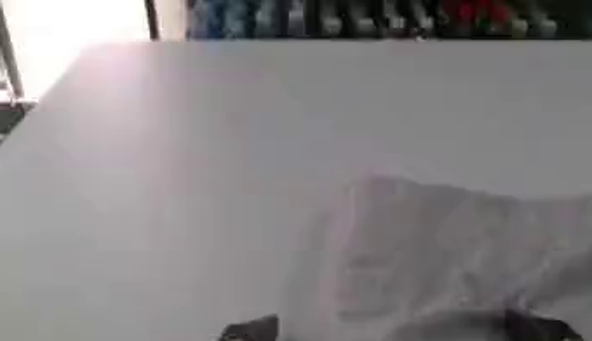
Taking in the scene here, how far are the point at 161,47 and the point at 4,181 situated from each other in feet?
0.729

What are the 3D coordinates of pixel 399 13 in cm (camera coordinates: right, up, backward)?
(24.7, 37.1, -134.8)

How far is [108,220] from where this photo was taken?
0.308 m

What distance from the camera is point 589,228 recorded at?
270mm

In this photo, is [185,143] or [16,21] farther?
[16,21]

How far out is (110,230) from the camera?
30.0cm

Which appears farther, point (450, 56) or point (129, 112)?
point (450, 56)

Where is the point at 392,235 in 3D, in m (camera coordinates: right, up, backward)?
(0.047, -0.032, -0.274)

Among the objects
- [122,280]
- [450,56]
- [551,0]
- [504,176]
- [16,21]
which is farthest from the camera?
[16,21]

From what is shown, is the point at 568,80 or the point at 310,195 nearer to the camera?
the point at 310,195

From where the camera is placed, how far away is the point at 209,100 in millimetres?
433

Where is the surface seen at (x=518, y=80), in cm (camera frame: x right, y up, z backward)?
(18.1, 7.3, -45.4)

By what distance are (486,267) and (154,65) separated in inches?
13.26

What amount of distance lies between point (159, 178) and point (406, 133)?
0.161 meters

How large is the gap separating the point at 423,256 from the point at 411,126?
0.148m

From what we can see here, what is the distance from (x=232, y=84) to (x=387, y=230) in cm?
22.1

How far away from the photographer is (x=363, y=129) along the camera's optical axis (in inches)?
15.31

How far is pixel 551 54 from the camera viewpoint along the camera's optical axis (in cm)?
50.2

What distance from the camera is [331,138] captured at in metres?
0.378

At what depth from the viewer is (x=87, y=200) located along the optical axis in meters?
0.323

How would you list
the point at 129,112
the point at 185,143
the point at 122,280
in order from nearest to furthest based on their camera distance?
1. the point at 122,280
2. the point at 185,143
3. the point at 129,112

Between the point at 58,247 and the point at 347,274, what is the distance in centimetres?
14.2

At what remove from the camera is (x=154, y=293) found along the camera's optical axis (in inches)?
10.23
